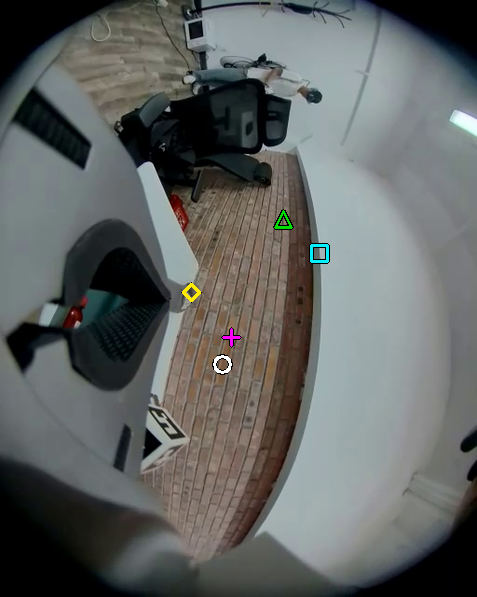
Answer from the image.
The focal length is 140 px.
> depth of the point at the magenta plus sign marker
about 70.7 centimeters
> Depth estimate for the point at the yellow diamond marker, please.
about 60.2 centimeters
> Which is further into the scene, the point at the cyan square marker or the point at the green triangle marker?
the point at the green triangle marker
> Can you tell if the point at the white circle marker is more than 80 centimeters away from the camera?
no
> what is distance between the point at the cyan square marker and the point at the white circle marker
about 80.0 centimeters
